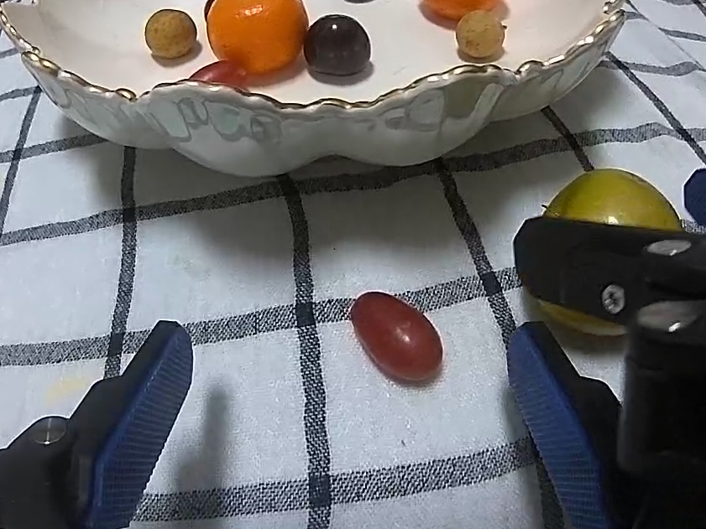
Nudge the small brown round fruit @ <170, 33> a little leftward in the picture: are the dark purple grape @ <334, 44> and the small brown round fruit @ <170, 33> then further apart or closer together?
further apart
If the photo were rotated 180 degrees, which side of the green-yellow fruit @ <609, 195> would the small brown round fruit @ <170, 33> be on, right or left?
right
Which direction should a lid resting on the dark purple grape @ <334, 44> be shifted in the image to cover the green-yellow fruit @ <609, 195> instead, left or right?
right
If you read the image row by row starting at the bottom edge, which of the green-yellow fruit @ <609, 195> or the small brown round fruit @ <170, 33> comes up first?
the green-yellow fruit
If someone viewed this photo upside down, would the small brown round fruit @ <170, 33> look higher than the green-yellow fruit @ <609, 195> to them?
no
